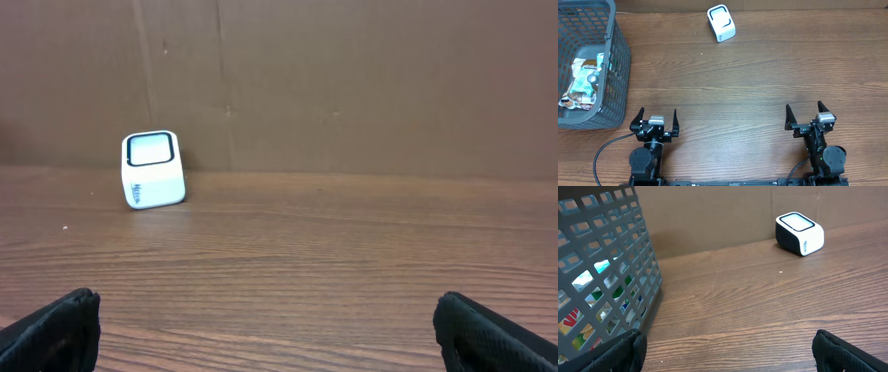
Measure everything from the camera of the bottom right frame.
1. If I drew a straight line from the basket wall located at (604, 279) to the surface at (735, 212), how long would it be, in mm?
451 mm
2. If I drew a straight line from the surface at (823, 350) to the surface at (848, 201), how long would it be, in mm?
647 mm
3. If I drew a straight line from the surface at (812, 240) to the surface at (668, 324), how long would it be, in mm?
416 mm
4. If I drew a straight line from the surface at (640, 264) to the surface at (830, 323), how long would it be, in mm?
345 mm
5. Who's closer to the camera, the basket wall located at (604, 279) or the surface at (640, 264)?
the basket wall located at (604, 279)
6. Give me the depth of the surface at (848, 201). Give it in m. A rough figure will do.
0.54 m
